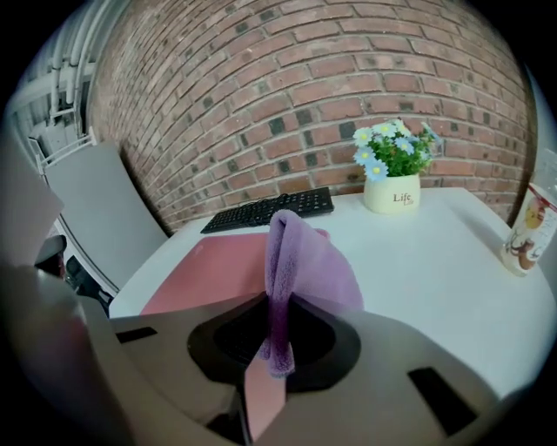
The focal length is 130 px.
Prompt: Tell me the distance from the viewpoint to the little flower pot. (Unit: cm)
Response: About 19.1 centimetres.

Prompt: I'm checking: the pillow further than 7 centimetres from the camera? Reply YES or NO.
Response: No pillow in this image.

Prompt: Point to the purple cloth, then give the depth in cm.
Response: 299,260, 10.1 centimetres

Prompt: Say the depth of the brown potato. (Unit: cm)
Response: Not found.

